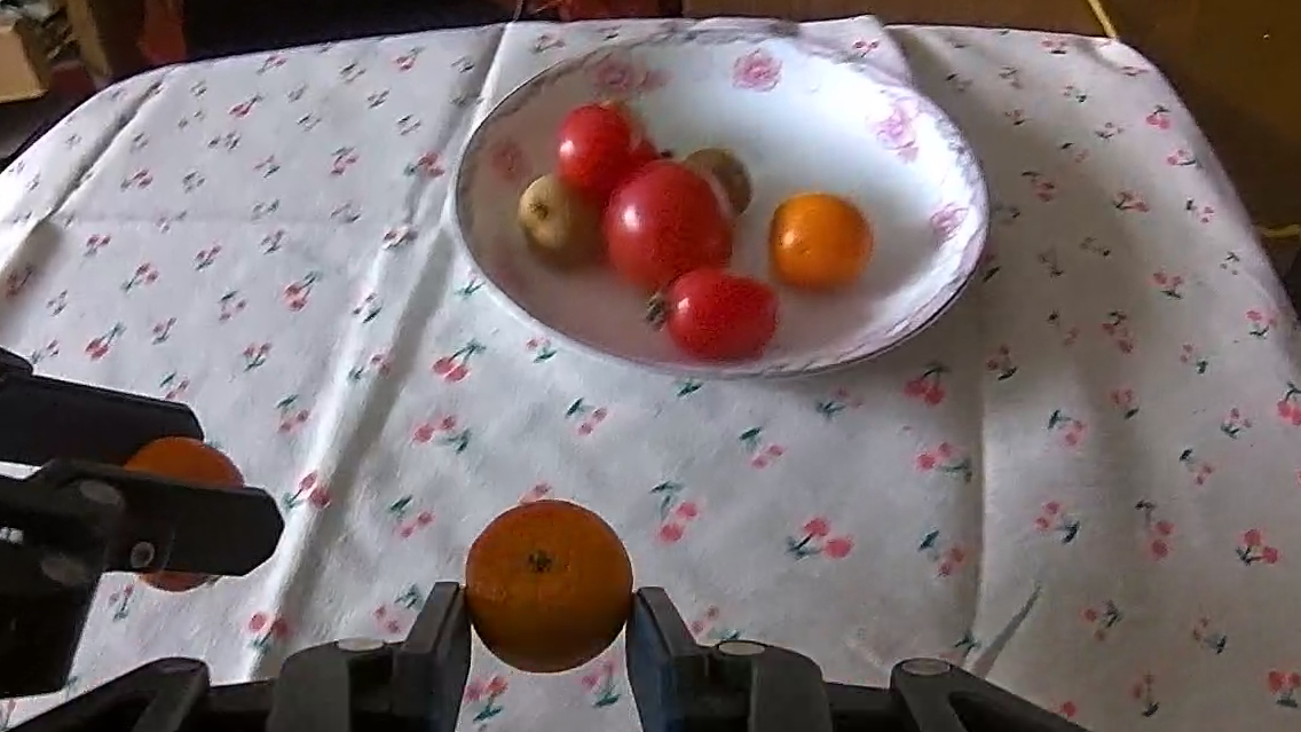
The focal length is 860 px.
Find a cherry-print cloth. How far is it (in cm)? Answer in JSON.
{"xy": [1093, 494], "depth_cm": 20.7}
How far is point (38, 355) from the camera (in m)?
0.306
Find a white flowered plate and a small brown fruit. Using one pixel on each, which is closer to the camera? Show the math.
White flowered plate: at (812, 122), depth ≈ 30.7 cm
Small brown fruit: at (558, 220), depth ≈ 26.6 cm
Depths: 26.6 < 30.7
Answer: small brown fruit
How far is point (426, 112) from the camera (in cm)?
36.4
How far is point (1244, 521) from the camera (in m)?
0.197
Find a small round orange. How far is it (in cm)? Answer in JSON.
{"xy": [819, 235], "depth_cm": 24.5}
